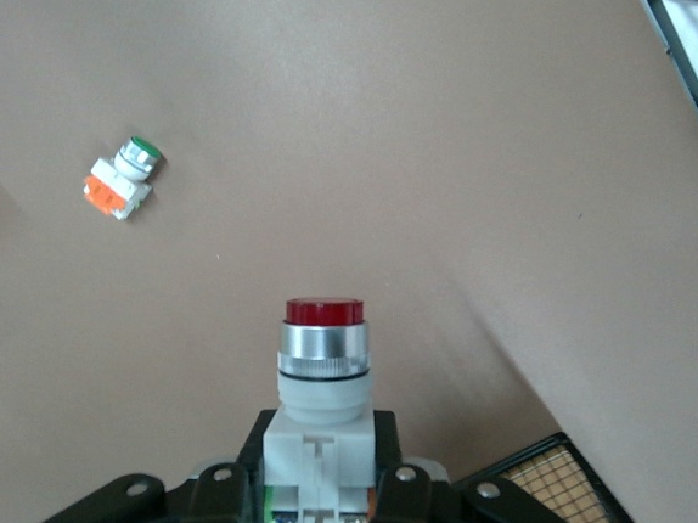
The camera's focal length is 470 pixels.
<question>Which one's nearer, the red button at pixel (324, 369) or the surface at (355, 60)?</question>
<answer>The red button at pixel (324, 369).</answer>
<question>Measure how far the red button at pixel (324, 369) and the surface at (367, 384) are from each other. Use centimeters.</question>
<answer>Approx. 1.6 centimeters.</answer>
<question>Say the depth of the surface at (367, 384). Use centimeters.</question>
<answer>Approx. 13.9 centimeters.</answer>
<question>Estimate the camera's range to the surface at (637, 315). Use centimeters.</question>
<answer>Approx. 41.3 centimeters.</answer>
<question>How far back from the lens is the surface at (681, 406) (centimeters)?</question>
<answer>Approx. 42.8 centimeters.</answer>
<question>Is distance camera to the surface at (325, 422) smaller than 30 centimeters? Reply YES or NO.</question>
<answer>YES.</answer>
